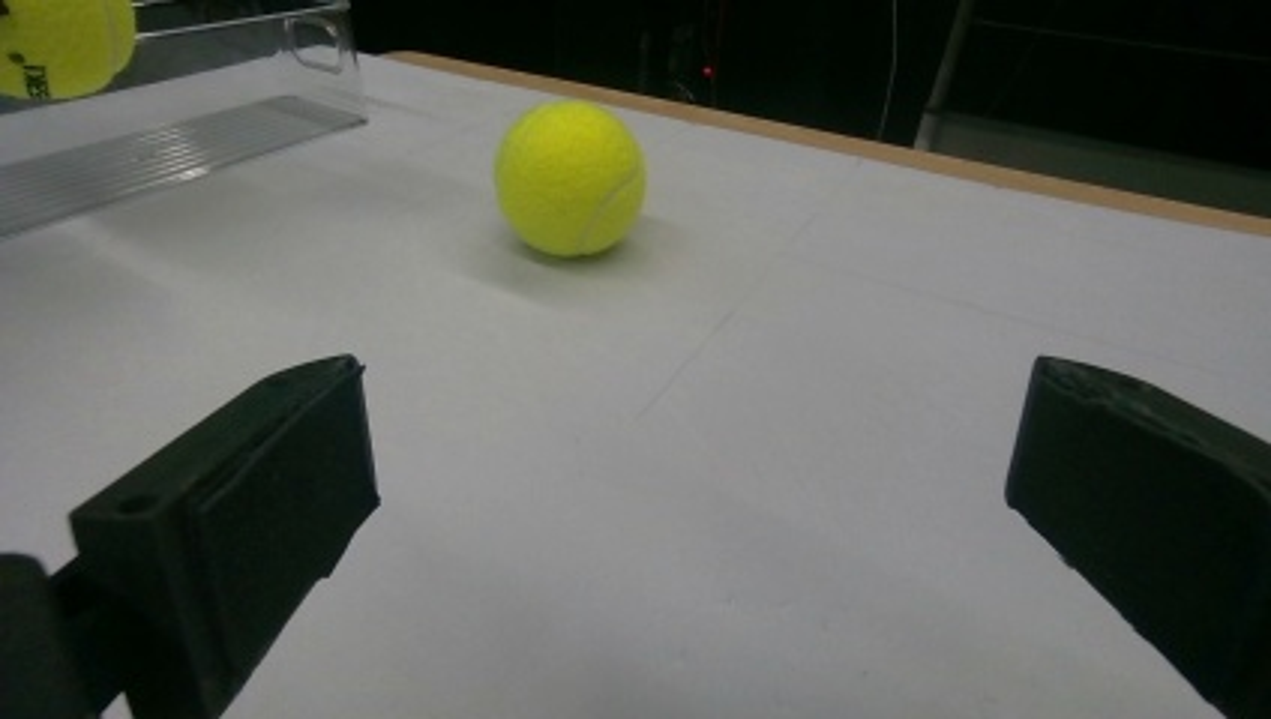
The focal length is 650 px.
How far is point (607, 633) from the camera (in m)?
0.154
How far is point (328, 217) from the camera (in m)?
0.323
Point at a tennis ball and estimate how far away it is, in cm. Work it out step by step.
Location: (571, 157)
Edge pixels: (569, 100), (569, 256)
Apparent size = 256 - 100 = 156 px
True size ~ 6.4 cm
Depth = focal length * true size / apparent size = 650 * 6.4 / 156 = 26.7 cm
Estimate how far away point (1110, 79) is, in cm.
129.9
